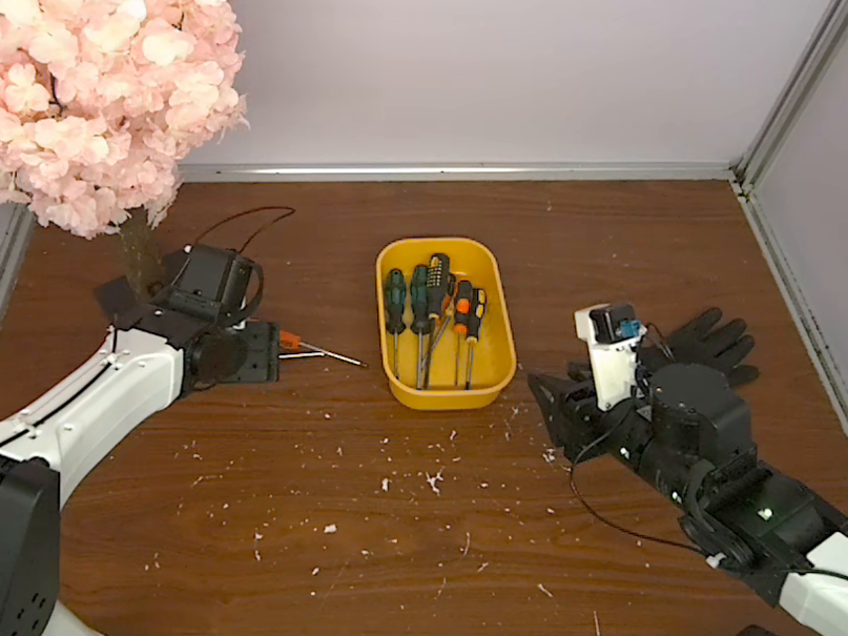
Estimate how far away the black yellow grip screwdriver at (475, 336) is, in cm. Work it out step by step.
Endpoints: (471, 387), (479, 285)
Physical size ≈ 13.9 cm
Size in the image = √((479 − 471)² + (387 − 285)²) = 102 px
Focal length ≈ 760 px
Depth = focal length × physical size / size in the image = 760 × 13.9 / 102 = 103.6 cm
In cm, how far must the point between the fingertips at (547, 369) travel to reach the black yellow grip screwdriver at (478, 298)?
26.2
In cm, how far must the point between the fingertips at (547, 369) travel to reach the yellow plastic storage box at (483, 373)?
21.5
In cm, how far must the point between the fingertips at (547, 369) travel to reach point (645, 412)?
12.9
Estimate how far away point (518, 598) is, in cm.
82.1
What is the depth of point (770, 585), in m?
0.544
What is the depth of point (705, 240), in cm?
115.9
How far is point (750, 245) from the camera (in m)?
1.151
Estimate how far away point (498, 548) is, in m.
0.861
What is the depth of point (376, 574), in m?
0.841
